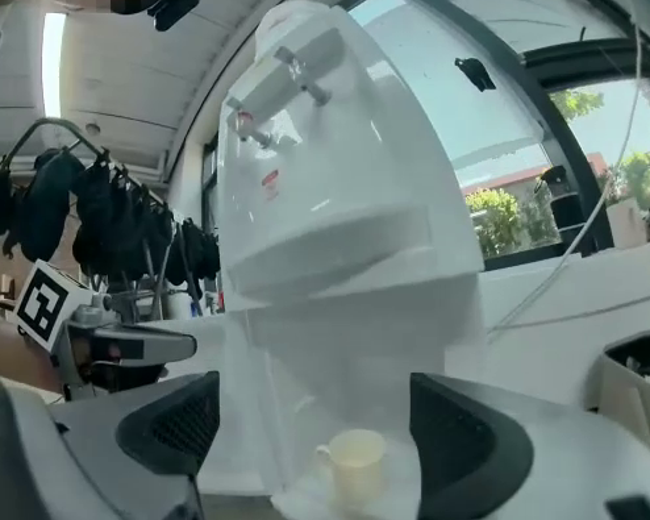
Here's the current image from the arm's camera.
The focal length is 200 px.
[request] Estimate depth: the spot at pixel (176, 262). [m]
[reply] 0.841
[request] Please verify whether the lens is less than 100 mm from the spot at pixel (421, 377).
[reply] Yes
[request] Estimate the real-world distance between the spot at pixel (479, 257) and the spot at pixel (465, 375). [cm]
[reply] 10.5
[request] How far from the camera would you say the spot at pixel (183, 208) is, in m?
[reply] 1.991
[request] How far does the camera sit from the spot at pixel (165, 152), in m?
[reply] 2.462
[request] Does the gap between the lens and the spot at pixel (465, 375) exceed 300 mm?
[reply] No
